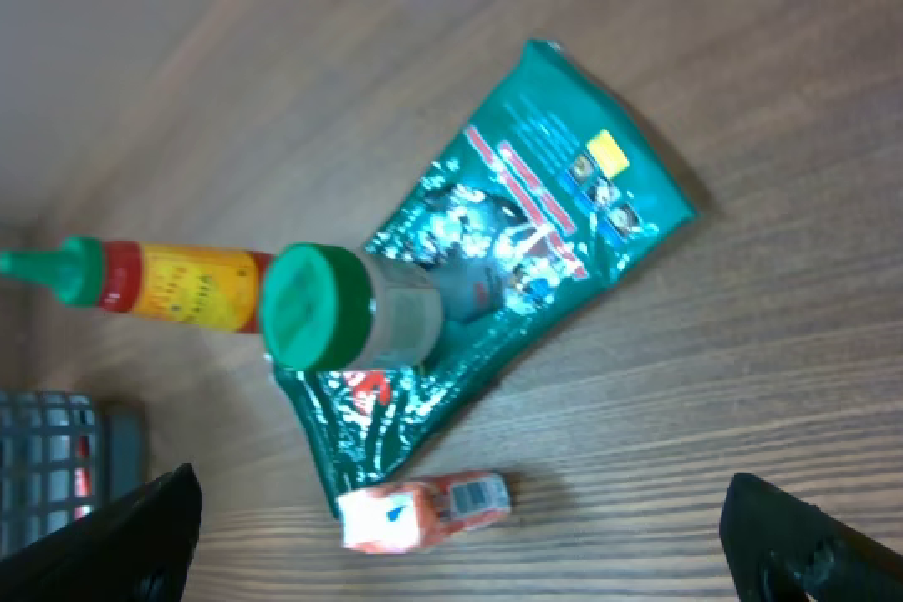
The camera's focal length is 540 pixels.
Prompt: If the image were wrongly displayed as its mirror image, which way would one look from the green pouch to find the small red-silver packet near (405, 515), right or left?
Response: Right.

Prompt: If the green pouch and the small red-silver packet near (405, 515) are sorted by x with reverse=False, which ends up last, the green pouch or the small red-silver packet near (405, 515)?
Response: The green pouch.

